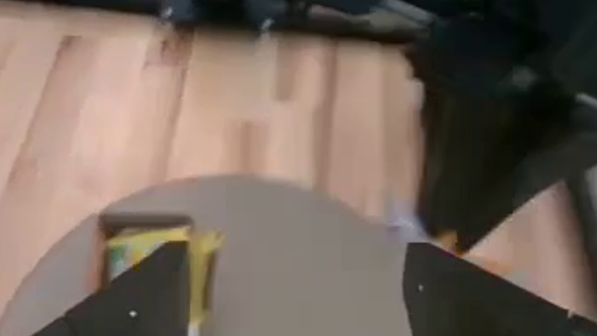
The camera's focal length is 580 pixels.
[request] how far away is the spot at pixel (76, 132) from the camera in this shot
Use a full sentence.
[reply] The distance from the camera to the spot at pixel (76, 132) comes out to 539 millimetres.
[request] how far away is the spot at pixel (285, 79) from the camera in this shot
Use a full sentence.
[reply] The distance from the camera to the spot at pixel (285, 79) comes out to 617 millimetres.
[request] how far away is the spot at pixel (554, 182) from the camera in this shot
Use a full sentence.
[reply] The distance from the camera to the spot at pixel (554, 182) comes out to 202 millimetres.
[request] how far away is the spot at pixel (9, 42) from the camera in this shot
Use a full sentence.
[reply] The distance from the camera to the spot at pixel (9, 42) comes out to 590 millimetres.
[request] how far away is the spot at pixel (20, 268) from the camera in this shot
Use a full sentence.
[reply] The distance from the camera to the spot at pixel (20, 268) comes out to 455 millimetres.
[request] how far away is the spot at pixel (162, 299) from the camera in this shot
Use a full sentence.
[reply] The distance from the camera to the spot at pixel (162, 299) comes out to 79 millimetres.
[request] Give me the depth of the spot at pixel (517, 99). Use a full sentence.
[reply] The spot at pixel (517, 99) has a depth from the camera of 188 millimetres.
